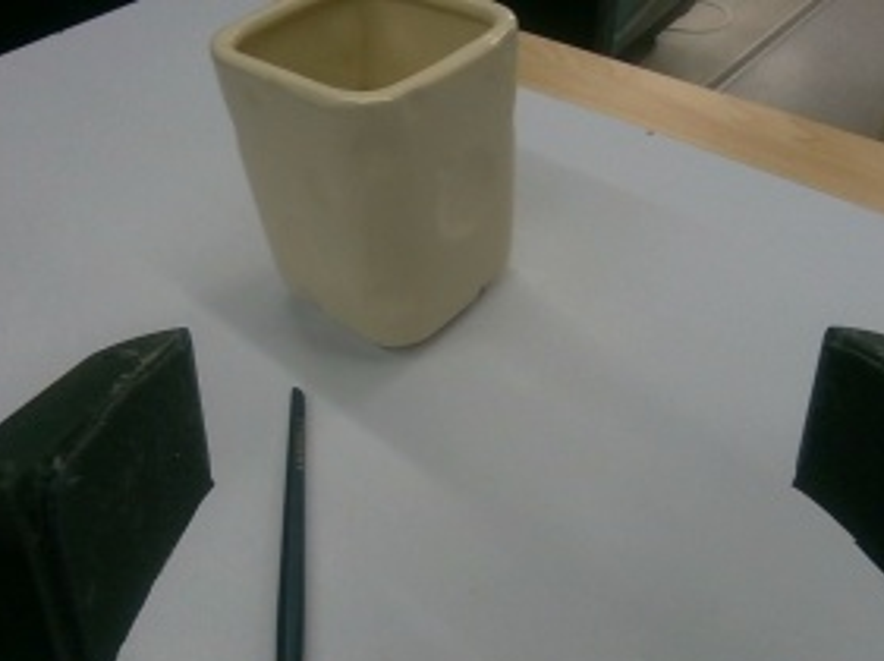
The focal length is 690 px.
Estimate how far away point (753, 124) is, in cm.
41.2
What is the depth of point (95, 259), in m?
0.32
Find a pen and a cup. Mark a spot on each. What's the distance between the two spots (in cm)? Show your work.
Pen: at (290, 536), depth ~ 22.1 cm
Cup: at (419, 234), depth ~ 23.0 cm
Gap in the image plane ~ 10.8 cm
Depth gap = 23.0 - 22.1 = 0.9 cm
Distance = sqrt(gap in the image plane**2 + depth gap**2) = sqrt(10.8**2 + 0.9**2) = 10.8 cm
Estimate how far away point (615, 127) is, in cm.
37.7
